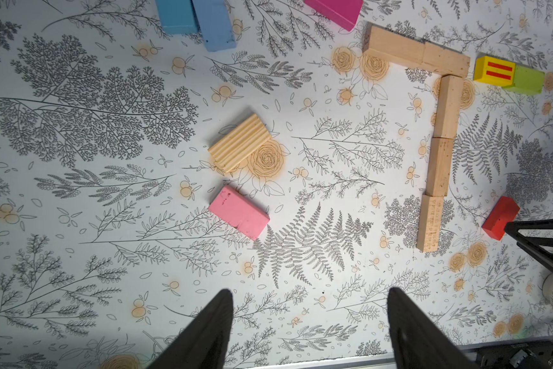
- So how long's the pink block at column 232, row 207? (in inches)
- 2.3 inches
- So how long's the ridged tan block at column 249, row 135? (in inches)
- 2.5 inches
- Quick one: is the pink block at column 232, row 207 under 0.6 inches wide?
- No
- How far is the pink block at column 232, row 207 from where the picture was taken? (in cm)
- 22.9 centimetres
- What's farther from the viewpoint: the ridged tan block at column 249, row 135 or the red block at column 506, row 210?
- The red block
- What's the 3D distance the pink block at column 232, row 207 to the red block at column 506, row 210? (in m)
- 0.410 metres
